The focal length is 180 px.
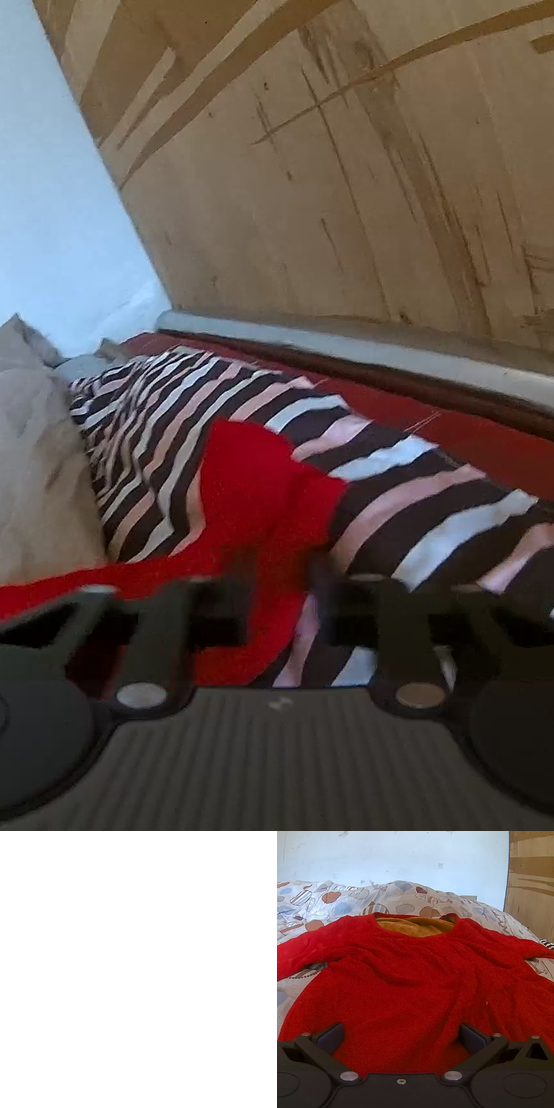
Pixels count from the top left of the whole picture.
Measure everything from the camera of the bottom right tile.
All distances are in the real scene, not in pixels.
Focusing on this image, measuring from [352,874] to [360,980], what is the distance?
1.35 meters

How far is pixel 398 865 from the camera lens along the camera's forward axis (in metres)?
1.21

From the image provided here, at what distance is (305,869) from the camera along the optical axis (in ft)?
3.67

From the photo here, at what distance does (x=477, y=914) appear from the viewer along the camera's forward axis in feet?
1.85

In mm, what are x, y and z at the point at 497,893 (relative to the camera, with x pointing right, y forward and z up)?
(727, 1329, 670)

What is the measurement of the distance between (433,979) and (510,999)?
0.09 meters

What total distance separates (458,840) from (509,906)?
0.69 meters

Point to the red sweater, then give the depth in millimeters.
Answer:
(399, 990), 181 millimeters

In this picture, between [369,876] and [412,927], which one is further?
[369,876]

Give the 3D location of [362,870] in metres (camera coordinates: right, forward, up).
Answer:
(-0.401, 1.199, 0.795)

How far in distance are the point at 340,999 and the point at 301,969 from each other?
105 millimetres

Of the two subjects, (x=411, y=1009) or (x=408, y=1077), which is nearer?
(x=408, y=1077)

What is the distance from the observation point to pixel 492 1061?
0.07 metres

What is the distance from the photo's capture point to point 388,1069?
101 millimetres

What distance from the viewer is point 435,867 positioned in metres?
1.23

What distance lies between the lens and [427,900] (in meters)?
0.54

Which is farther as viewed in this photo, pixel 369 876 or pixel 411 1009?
pixel 369 876

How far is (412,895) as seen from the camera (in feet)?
1.76
